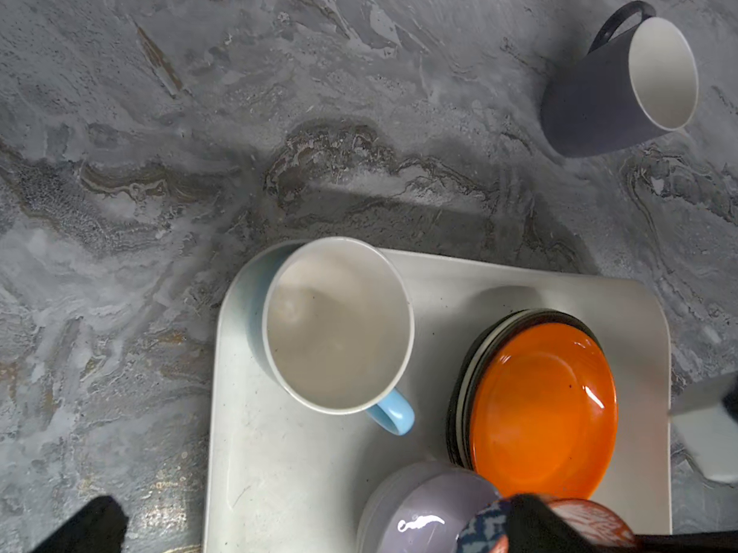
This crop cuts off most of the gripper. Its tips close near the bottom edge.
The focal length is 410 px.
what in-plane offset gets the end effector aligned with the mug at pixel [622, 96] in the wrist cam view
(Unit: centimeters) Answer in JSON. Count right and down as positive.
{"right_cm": 25.1, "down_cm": -7.0}

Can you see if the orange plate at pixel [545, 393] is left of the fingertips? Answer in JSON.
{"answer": false}

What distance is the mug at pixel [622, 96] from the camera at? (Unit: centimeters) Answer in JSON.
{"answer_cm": 32.7}

